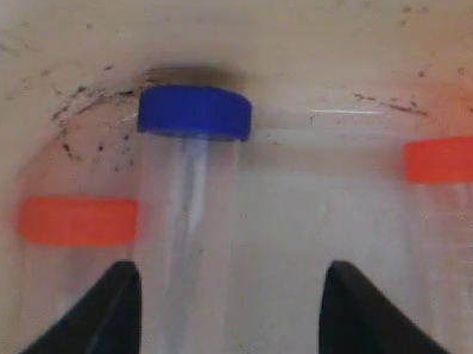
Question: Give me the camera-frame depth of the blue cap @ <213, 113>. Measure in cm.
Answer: 16.6 centimetres

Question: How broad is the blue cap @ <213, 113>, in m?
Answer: 0.014 metres

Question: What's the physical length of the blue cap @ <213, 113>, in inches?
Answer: 1.3 inches

